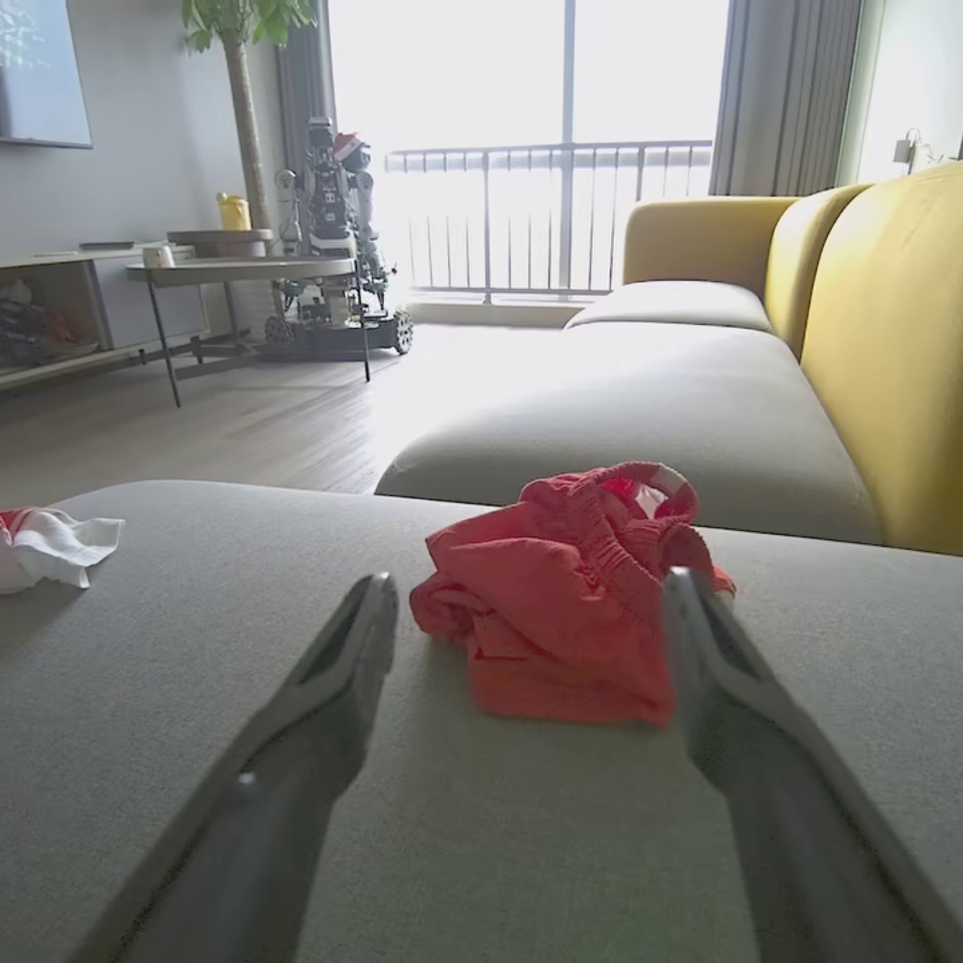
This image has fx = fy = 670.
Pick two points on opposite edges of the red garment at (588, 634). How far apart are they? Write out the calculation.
Physical size ≈ 12.3 cm
Endpoints: (526, 486), (624, 720)
Size in the image = √((624 - 526)² + (720 - 486)²) = 254 px
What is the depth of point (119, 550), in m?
0.471
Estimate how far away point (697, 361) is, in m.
1.093
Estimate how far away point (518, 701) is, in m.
0.292
